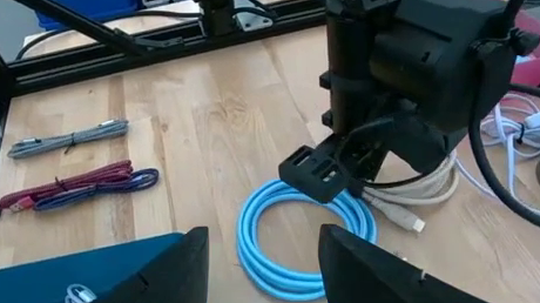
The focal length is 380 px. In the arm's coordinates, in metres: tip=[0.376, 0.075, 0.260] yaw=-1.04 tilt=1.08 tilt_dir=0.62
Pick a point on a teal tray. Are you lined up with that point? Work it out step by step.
Teal tray: at (2, 296)
Going straight down, the gripper lands: below the image
Error right in the image ≈ -0.267 m
Error up in the image ≈ 0.094 m
Image right, in the arm's axes = (cos(yaw), sin(yaw)) = (cos(-1.04), sin(-1.04)) = (0.506, -0.862)
Image up, in the arm's axes = (-sin(yaw), cos(yaw)) = (0.862, 0.506)
Move = error right × image right + error up × image up = -0.267 × (0.506, -0.862) + 0.094 × (0.862, 0.506) = (-0.054, 0.278) m
New position = tip + move = (0.376, 0.075) + (-0.054, 0.278) = (0.322, 0.353) m
Distance to move = √((-0.054)² + 0.278²) = 0.283 m
Lined up (within 0.02 m)? 0.283 ≥ 0.02, so no
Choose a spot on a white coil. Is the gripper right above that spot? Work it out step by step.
White coil: at (417, 201)
Going straight down, the gripper lands: below the image
Error right in the image ≈ 0.150 m
Error up in the image ≈ 0.184 m
Image right, in the arm's axes = (cos(yaw), sin(yaw)) = (cos(-1.04), sin(-1.04)) = (0.506, -0.862)
Image up, in the arm's axes = (-sin(yaw), cos(yaw)) = (0.862, 0.506)
Move = error right × image right + error up × image up = 0.150 × (0.506, -0.862) + 0.184 × (0.862, 0.506) = (0.235, -0.036) m
New position = tip + move = (0.376, 0.075) + (0.235, -0.036) = (0.611, 0.039) m
Distance to move = √(0.235² + (-0.036)²) = 0.238 m
Lined up (within 0.02 m)? 0.238 ≥ 0.02, so no
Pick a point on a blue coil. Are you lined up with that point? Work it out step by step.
Blue coil: at (283, 243)
Going straight down, the gripper lands: below the image
Error right in the image ≈ 0.006 m
Error up in the image ≈ 0.148 m
Image right, in the arm's axes = (cos(yaw), sin(yaw)) = (cos(-1.04), sin(-1.04)) = (0.506, -0.862)
Image up, in the arm's axes = (-sin(yaw), cos(yaw)) = (0.862, 0.506)
Move = error right × image right + error up × image up = 0.006 × (0.506, -0.862) + 0.148 × (0.862, 0.506) = (0.131, 0.070) m
New position = tip + move = (0.376, 0.075) + (0.131, 0.070) = (0.507, 0.145) m
Distance to move = √(0.131² + 0.070²) = 0.149 m
Lined up (within 0.02 m)? 0.149 ≥ 0.02, so no
